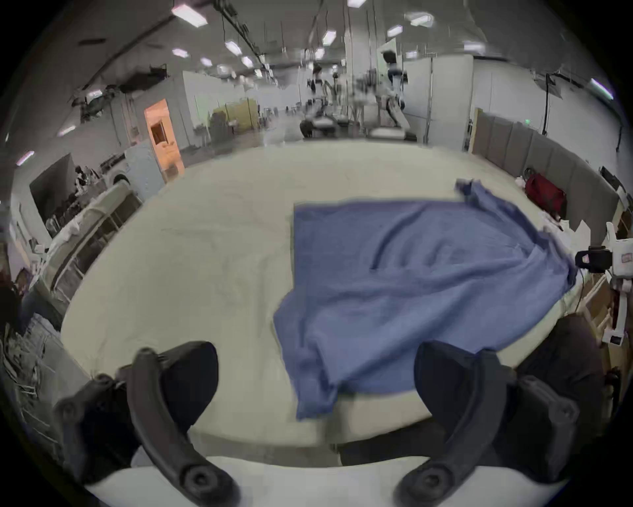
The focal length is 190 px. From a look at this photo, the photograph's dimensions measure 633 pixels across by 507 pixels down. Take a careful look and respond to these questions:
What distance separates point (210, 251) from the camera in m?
0.31

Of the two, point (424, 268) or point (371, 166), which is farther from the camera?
point (371, 166)

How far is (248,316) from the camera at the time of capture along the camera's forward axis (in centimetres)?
21.8

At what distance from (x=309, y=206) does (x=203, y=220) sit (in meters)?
0.26

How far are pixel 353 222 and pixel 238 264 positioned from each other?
0.21m

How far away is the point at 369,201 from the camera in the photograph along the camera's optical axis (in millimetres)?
393

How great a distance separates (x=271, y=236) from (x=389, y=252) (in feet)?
0.67

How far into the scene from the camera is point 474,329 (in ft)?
0.45

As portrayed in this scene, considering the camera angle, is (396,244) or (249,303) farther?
(396,244)

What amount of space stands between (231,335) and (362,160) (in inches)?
27.31

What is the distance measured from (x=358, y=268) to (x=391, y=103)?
9.088 ft

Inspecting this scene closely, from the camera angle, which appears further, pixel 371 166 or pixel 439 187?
pixel 371 166

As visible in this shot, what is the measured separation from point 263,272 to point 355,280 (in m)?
0.13

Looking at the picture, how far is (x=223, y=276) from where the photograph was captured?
0.27 m

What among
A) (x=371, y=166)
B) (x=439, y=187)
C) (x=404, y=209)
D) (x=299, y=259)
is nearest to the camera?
(x=299, y=259)

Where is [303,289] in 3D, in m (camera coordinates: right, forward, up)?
(-0.017, 0.236, -0.045)

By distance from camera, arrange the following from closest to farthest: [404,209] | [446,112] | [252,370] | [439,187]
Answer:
[252,370], [404,209], [439,187], [446,112]

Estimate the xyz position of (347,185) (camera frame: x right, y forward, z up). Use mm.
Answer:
(82, 467, 179)

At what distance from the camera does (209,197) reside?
501 mm

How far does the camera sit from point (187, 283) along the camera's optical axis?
0.26 meters

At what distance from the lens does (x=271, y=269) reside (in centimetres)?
27.2

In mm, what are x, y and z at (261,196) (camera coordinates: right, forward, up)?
(-141, 455, 148)

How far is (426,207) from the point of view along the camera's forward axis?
1.192 ft
